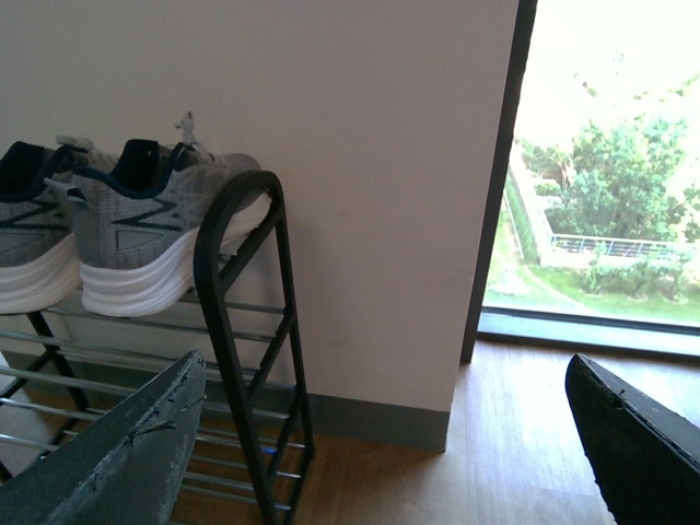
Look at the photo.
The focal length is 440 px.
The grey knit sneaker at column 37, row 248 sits fifteen inches from the gripper's fingertips.
